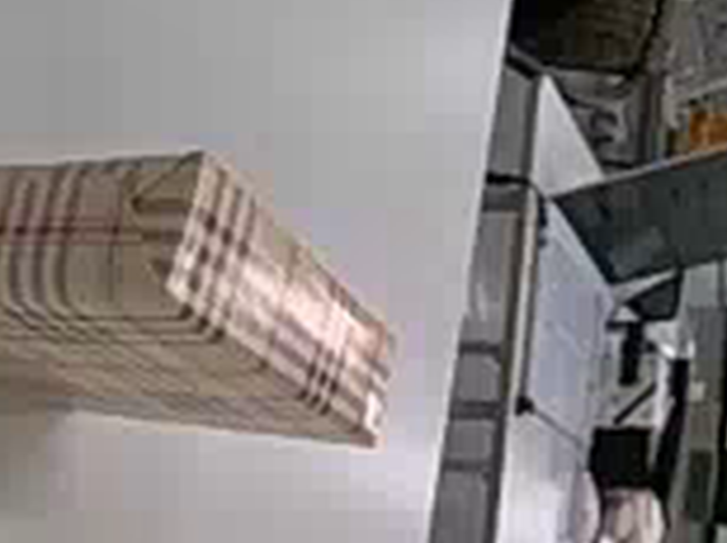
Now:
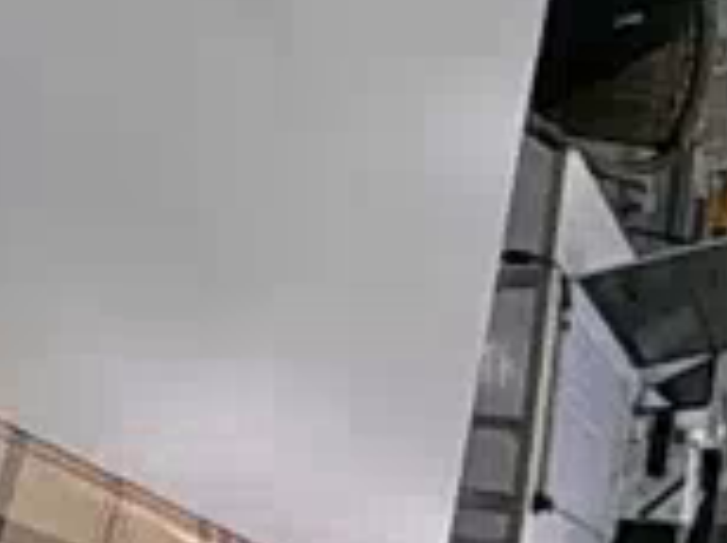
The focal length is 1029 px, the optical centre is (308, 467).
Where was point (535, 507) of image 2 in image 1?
[518, 410]
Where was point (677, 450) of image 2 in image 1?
[647, 360]
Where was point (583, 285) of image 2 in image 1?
[557, 204]
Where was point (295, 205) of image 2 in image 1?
[325, 114]
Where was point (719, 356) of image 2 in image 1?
[686, 272]
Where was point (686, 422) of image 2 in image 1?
[656, 335]
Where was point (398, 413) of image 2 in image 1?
[406, 295]
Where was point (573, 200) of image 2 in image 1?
[547, 124]
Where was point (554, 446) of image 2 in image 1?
[534, 353]
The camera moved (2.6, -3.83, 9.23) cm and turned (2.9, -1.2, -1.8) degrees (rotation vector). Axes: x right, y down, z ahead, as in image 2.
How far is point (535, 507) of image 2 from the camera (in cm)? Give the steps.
In image 1: (518, 410)
Lens distortion: small
Corrected for the turn = (518, 410) rotated by (-2.9, 1.2, 1.8) degrees = (541, 469)
Shift in y = 469 - 507 = -38 px
Pixels from centre = 469 - 467 = 2 px
Depth = (focal length * move down - pixels from centre * move ahead) / shift = (1029 * (-3.83) - 2 * 9.23) / (-38) = (-3941.07 - 18.46) / (-38) = -3959.53 / (-38) = 104.2 cm
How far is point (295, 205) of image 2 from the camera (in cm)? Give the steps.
In image 1: (325, 114)
Lens distortion: small
Corrected for the turn = (325, 114) rotated by (-2.9, 1.2, 1.8) degrees = (356, 172)
Shift in x = 356 - 295 = 61 px
Pixels from centre = 356 - 308 = 48 px
Depth = (focal length * move right - pixels from centre * move ahead) / shift = (1029 * 2.6 - 48 * 9.23) / 61 = (2675.4 - 443.04) / 61 = 2232.36 / 61 = 36.6 cm
